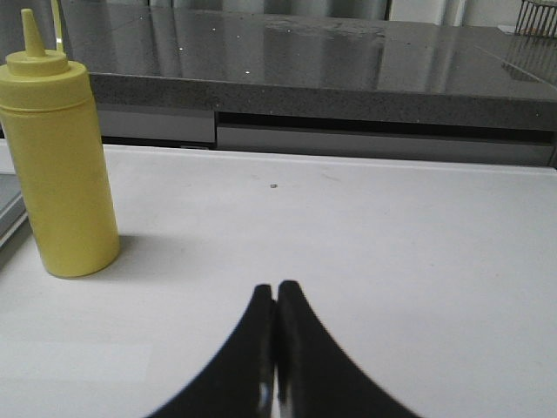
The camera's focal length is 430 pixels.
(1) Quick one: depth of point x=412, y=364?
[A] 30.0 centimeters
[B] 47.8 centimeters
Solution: [A]
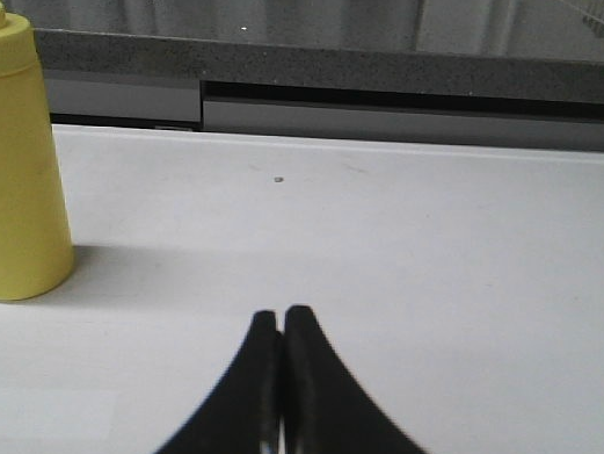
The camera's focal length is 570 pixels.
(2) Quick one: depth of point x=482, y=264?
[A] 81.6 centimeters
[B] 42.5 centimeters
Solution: [B]
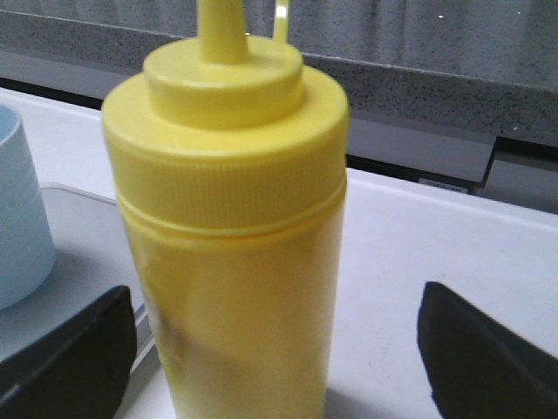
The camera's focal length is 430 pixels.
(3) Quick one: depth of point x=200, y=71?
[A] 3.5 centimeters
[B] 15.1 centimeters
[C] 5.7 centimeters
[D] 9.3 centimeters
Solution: [D]
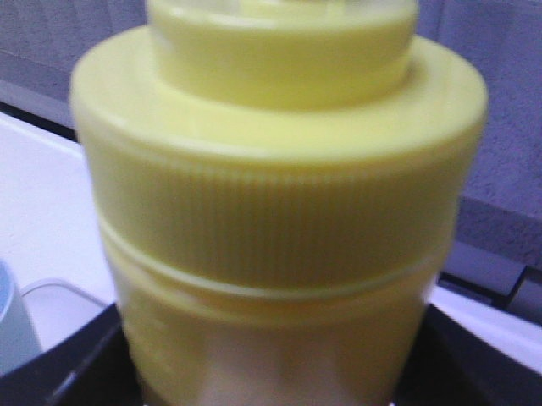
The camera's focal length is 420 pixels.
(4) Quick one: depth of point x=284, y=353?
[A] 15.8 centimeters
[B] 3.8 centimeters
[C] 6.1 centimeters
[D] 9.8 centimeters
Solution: [C]
